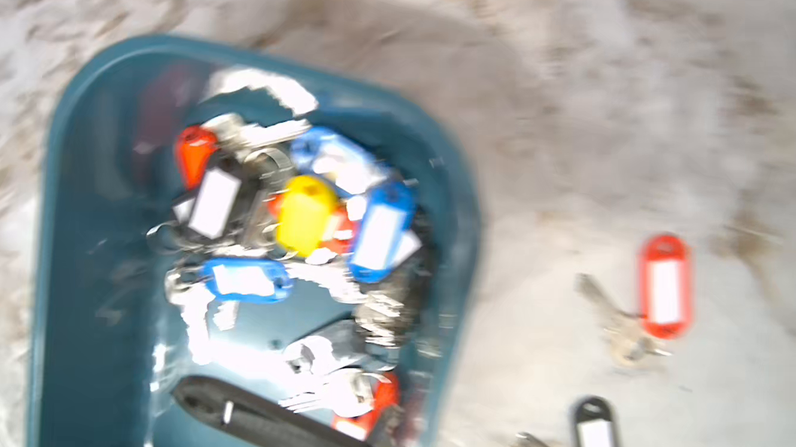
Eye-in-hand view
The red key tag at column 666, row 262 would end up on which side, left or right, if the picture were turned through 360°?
right
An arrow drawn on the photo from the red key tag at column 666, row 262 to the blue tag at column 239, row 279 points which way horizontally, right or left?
left
